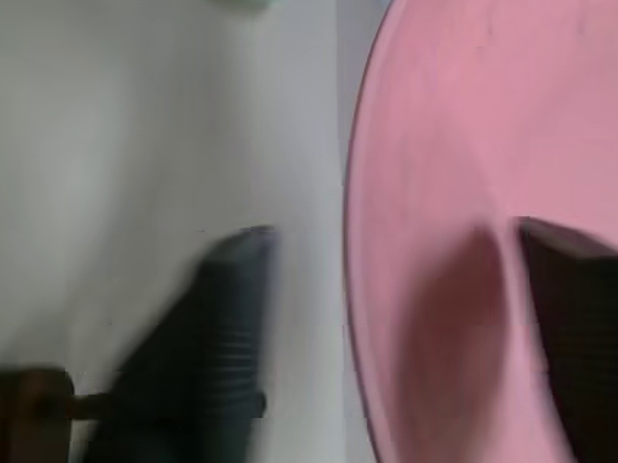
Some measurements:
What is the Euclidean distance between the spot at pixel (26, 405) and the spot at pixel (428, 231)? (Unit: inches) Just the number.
6.1
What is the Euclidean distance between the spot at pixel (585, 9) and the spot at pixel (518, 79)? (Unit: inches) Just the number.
1.2
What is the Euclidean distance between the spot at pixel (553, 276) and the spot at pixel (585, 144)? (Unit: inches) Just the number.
2.3
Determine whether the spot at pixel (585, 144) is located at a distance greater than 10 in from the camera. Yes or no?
no
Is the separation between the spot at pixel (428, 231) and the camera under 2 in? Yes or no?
no
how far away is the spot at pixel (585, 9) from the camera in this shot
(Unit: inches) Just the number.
5.2
